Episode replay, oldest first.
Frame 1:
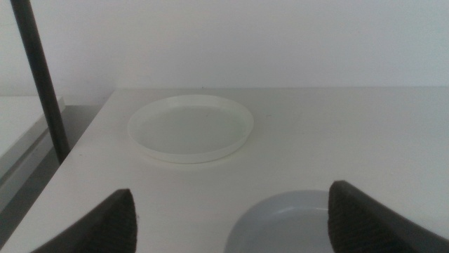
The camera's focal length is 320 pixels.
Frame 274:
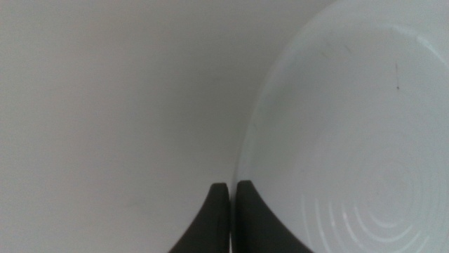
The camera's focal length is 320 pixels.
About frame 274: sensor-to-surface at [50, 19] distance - 238mm
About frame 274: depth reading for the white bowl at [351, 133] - 149mm
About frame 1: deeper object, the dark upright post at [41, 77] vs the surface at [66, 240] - The dark upright post at [41, 77]
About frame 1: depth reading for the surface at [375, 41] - 598mm
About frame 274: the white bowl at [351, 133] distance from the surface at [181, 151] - 131mm
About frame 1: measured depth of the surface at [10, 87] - 650mm
